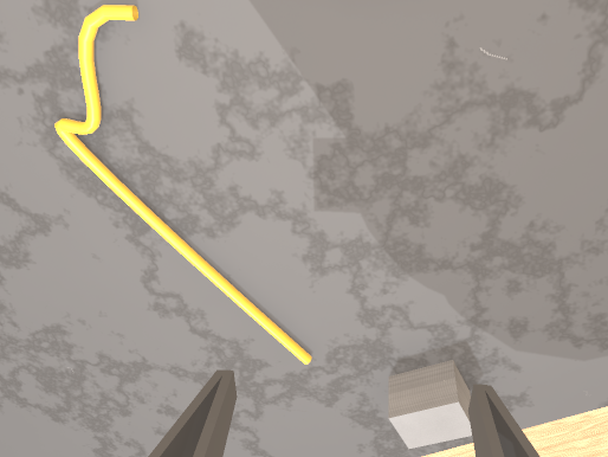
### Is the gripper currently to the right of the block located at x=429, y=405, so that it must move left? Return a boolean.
False

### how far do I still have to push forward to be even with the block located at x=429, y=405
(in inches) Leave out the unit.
5.4

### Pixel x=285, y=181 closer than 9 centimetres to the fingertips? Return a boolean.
False

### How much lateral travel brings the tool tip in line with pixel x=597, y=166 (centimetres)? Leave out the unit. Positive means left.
-11.5

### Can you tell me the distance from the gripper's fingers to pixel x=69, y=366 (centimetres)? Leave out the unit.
33.6

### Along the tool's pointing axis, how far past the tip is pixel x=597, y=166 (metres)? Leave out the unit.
0.162

